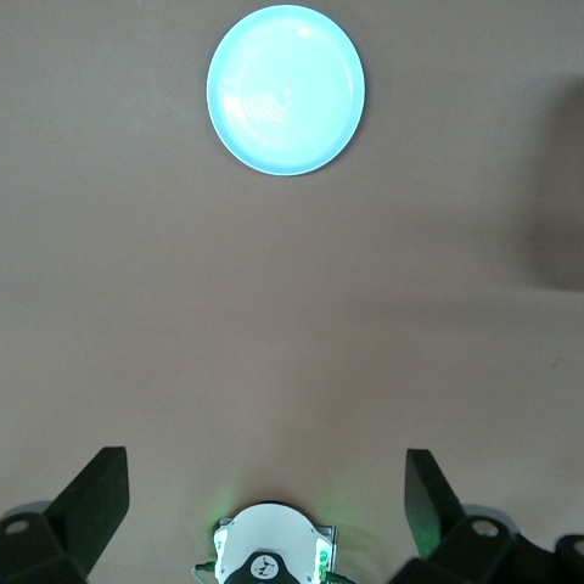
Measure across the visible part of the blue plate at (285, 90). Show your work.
Physical span: about 18.4 cm
Edges: (207, 90), (364, 90)
Span in the image = 364 - 207 = 157 px
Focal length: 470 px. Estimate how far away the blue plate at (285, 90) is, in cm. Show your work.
Distance = focal length * physical span / span in the image = 470 * 18.4 / 157 = 55.1 cm
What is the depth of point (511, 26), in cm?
52.6
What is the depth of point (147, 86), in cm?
57.3
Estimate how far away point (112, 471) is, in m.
0.14
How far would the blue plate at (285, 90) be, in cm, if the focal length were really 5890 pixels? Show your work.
Distance = focal length * physical span / span in the image = 5890 * 18.4 / 157 = 690.3 cm
